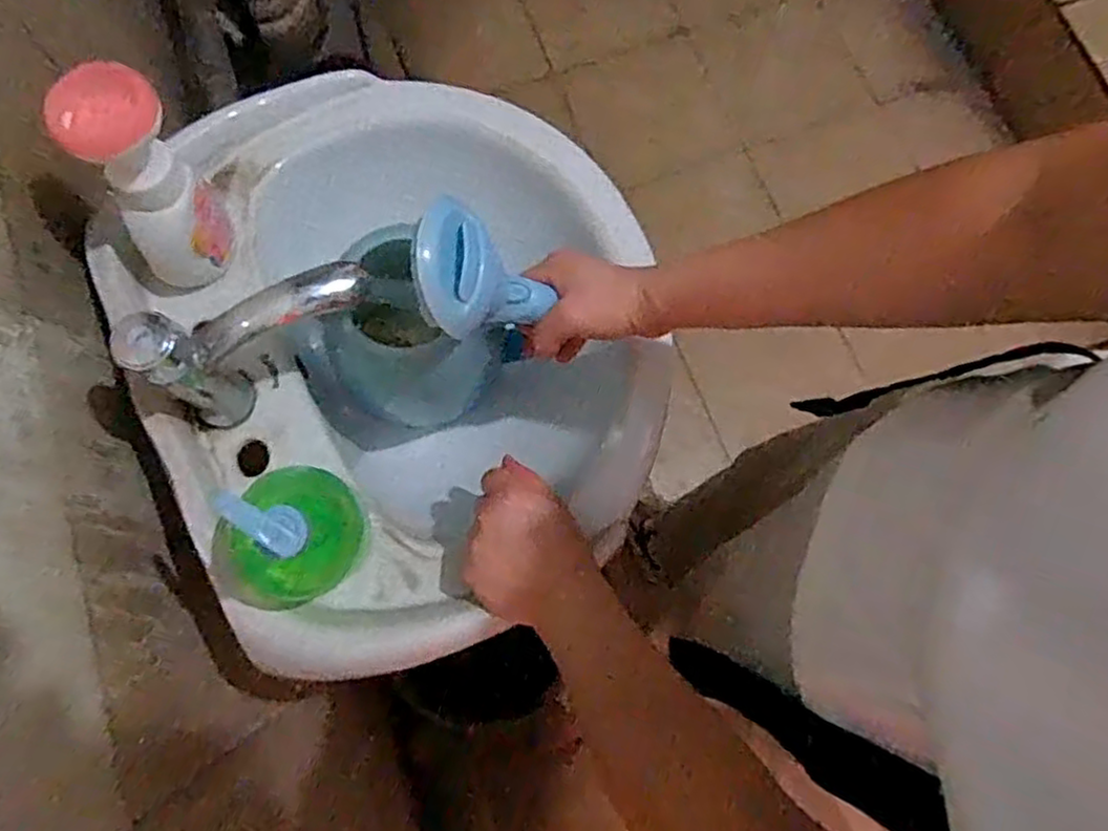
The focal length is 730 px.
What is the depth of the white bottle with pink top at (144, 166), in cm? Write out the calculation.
Opposite edges: (69, 70), (222, 275)
Real size ≈ 18.1 cm
Size in pixels = √((222 - 69)² + (275 - 70)²) = 256 px
Depth = focal length × real size / size in pixels = 730 × 18.1 / 256 = 51.6 cm
